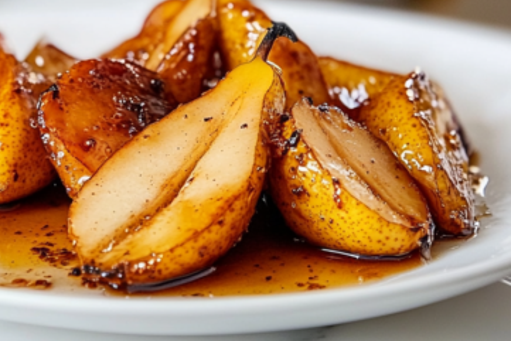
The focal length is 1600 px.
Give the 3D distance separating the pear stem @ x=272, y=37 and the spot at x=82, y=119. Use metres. Somewhere around 0.059m.
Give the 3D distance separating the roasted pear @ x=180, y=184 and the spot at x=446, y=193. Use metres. Somewhere around 0.080m.
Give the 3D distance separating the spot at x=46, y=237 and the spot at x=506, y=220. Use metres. Somewhere around 0.133m.
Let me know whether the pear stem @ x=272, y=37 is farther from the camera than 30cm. Yes.
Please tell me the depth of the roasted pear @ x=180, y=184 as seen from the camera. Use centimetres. It's roughly 43.4cm from the lens.
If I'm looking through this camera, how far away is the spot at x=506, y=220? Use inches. Roughly 18.1in from the viewpoint.
